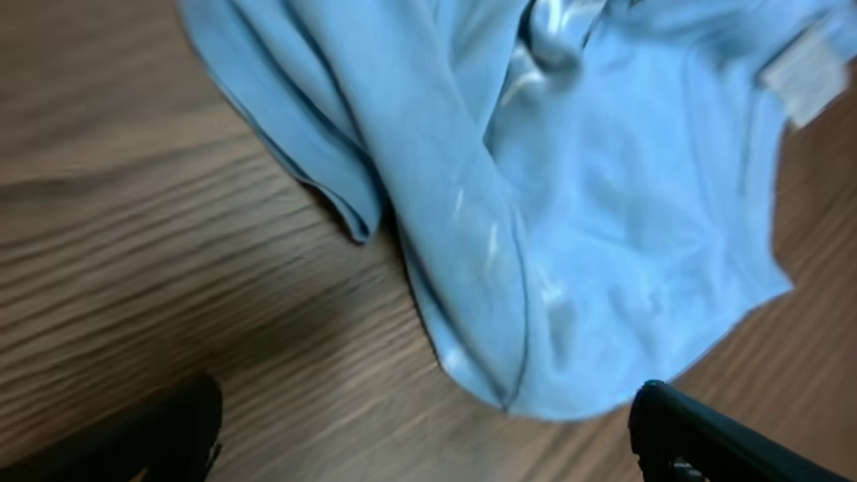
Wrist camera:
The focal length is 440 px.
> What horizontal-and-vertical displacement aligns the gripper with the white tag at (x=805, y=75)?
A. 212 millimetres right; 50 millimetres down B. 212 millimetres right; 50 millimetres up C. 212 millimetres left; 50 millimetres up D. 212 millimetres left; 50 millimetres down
B.
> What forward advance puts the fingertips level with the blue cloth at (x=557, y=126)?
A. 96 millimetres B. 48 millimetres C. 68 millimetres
A.
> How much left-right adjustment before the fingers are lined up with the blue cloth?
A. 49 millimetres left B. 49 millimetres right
B.
